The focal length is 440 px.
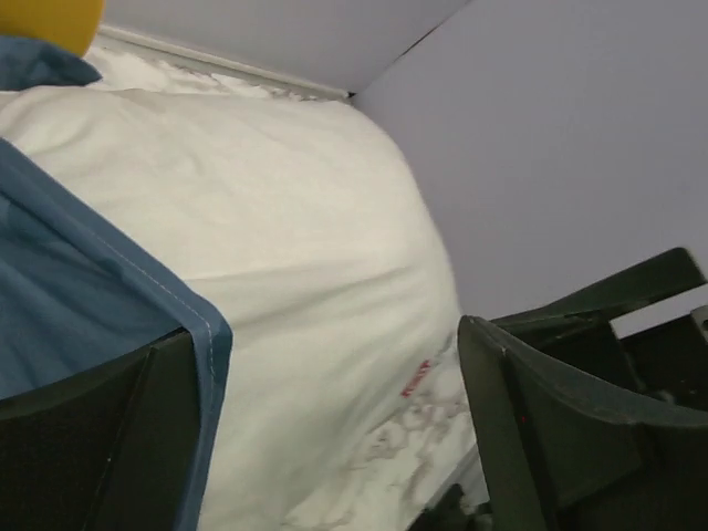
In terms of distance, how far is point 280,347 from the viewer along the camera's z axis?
0.233m

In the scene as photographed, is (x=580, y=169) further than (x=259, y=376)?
Yes

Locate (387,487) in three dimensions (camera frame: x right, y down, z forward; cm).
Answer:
(4.1, 29.8, 59.5)

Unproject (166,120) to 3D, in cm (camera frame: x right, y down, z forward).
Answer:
(-11.8, -9.3, 26.4)

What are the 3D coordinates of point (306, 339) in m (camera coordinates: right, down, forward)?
(-0.029, 0.039, 0.250)

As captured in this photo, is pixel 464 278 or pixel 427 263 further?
pixel 464 278

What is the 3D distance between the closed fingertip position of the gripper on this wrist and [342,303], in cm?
13.2

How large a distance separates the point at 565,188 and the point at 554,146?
0.073m

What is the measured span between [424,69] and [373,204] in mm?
609

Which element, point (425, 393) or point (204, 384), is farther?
point (425, 393)

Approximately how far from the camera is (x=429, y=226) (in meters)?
0.410

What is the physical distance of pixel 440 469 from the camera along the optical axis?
2.269 feet

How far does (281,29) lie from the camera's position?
0.658 meters

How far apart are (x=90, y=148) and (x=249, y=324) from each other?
120 millimetres

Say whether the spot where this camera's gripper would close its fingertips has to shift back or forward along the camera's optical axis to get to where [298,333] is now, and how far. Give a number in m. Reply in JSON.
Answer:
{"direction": "forward", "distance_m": 0.097}

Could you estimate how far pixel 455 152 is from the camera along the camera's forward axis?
0.832 meters

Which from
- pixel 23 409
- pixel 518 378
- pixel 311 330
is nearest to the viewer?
pixel 23 409

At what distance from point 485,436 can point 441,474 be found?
65.1 centimetres

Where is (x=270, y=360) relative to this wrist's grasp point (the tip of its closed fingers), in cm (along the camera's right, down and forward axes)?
(-3.9, 2.8, 7.8)

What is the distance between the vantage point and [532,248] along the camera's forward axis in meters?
0.775

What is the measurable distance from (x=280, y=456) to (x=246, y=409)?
34 mm

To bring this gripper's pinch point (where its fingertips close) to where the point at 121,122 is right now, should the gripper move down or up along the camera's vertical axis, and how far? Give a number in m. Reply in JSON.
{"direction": "up", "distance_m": 0.101}

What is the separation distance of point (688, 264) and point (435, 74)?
725mm

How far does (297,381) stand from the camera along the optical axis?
0.238 metres

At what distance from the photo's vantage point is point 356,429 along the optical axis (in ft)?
1.008

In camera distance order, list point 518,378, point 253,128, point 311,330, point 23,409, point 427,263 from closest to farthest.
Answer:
point 23,409 < point 518,378 < point 311,330 < point 253,128 < point 427,263

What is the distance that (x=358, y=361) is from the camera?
0.941 feet
